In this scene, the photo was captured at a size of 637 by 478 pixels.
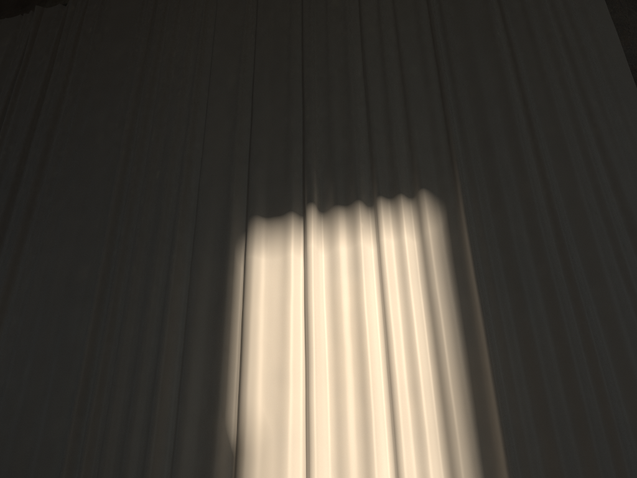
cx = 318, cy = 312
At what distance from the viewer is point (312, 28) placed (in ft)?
19.9

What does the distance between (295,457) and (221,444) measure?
621 millimetres

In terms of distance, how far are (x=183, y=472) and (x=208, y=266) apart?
6.18 feet

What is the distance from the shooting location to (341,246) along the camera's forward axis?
191 inches

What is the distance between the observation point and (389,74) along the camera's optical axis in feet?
18.2

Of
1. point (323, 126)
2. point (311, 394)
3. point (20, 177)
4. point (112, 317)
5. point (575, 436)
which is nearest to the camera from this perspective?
point (575, 436)

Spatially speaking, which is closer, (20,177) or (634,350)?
(634,350)

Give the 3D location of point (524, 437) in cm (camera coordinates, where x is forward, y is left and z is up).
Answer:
(382, -144, -87)

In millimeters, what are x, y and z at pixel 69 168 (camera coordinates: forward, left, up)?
(6199, 2818, 1639)

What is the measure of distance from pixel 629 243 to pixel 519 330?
1.11 meters

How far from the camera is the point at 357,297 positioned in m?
4.59

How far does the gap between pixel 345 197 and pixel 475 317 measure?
5.53 feet

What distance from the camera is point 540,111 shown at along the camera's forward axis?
4959mm

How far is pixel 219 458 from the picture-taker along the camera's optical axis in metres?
4.30

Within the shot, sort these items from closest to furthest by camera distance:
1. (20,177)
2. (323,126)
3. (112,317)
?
(112,317), (323,126), (20,177)

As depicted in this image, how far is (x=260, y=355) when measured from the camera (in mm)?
4602

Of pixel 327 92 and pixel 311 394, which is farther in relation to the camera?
pixel 327 92

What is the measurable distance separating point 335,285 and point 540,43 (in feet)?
10.1

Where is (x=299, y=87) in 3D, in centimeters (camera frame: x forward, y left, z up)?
(585, 20, 241)

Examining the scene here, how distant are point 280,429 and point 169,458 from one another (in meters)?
1.00

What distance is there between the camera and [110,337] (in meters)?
5.06

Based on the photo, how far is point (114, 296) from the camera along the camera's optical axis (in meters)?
5.22

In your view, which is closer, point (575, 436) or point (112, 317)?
point (575, 436)
